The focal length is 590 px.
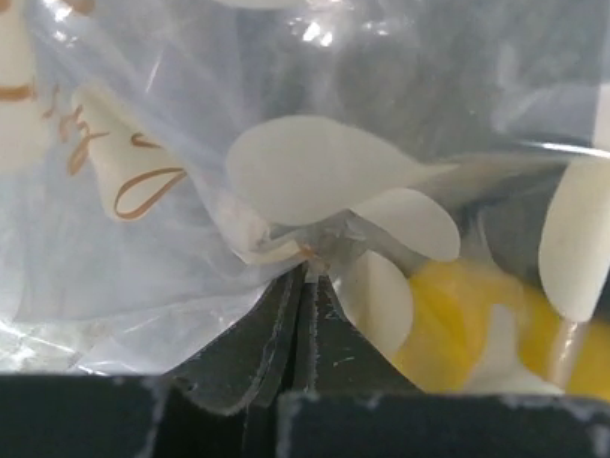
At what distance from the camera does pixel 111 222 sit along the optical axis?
0.435 feet

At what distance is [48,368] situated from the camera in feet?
0.523

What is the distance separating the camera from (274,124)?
0.122 m

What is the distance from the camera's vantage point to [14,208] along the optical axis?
12.9 cm

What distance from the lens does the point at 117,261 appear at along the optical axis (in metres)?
0.139

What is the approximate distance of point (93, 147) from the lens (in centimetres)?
12.2

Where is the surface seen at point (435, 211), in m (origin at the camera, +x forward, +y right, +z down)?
(0.132, 0.030, -0.004)

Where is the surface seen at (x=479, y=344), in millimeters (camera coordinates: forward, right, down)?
(131, 39, 26)

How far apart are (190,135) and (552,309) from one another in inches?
3.41

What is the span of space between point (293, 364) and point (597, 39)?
89 mm

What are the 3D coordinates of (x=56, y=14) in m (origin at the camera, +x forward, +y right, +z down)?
(0.108, -0.046, -0.040)

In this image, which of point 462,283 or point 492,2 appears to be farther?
point 462,283

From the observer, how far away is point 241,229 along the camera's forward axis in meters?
0.135

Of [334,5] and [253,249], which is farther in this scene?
[253,249]

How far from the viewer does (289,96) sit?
0.390 ft

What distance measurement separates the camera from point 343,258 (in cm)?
13.9

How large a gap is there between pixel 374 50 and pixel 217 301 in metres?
0.072

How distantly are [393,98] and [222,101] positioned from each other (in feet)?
0.116

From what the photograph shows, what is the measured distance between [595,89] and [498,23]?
0.026 metres

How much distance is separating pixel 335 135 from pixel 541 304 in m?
0.059
